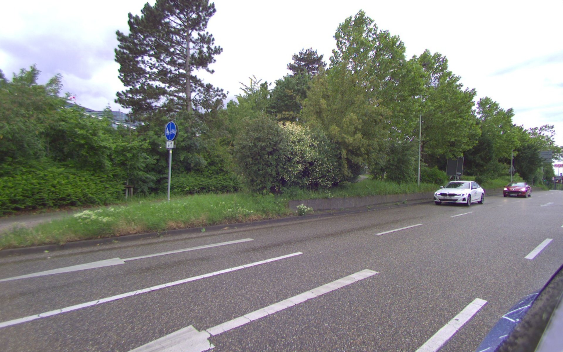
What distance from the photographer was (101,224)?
6.66m

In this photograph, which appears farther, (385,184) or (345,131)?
(385,184)

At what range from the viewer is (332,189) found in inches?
555

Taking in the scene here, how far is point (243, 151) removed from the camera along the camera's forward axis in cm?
1086

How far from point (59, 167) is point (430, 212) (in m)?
15.6

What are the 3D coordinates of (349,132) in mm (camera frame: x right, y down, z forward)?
(3389, -1817, 13811)

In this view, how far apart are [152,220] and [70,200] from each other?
6376mm

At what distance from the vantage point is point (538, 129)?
207 ft

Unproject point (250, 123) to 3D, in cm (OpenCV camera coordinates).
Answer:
(-112, -193, 1194)

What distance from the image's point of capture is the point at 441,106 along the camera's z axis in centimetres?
2172

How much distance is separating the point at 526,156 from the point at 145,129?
2353 inches

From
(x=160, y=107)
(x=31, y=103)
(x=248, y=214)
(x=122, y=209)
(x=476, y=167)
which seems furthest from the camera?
(x=476, y=167)

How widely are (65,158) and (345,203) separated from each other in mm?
12695

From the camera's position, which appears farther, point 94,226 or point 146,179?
point 146,179

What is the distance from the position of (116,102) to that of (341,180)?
55.7ft

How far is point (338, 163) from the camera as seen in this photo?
44.0ft

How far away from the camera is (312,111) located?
51.1ft

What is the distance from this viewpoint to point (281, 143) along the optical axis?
1135 cm

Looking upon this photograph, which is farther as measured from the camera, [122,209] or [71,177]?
[71,177]

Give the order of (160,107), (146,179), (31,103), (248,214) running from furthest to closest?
(160,107) > (146,179) > (31,103) > (248,214)

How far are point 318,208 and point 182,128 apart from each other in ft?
32.8

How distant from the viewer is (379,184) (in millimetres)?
16253

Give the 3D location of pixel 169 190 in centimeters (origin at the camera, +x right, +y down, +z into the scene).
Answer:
(-625, 100, 1688)
